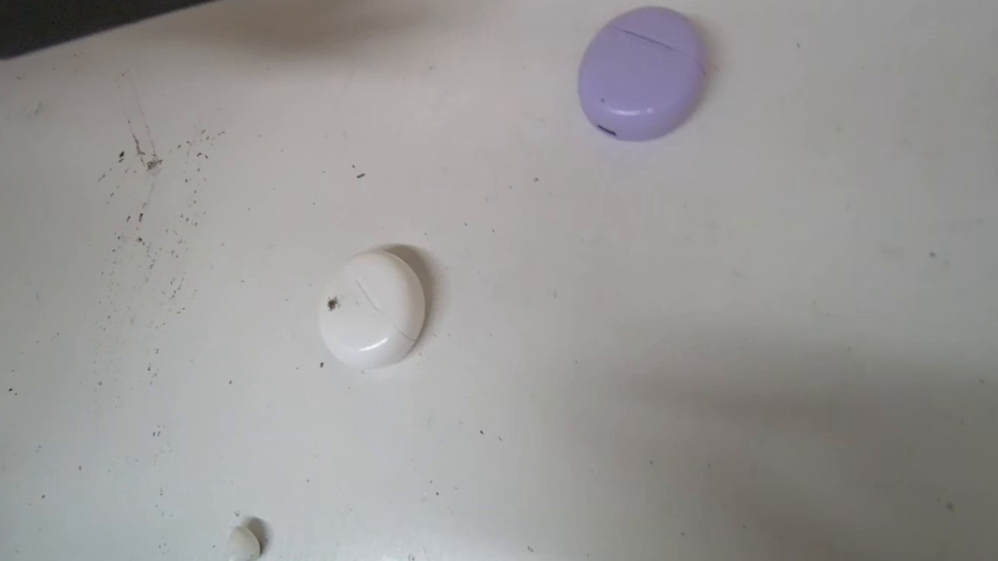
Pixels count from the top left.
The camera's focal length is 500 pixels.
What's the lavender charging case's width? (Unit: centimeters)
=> 5.1
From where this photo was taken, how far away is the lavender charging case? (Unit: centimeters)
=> 20.8
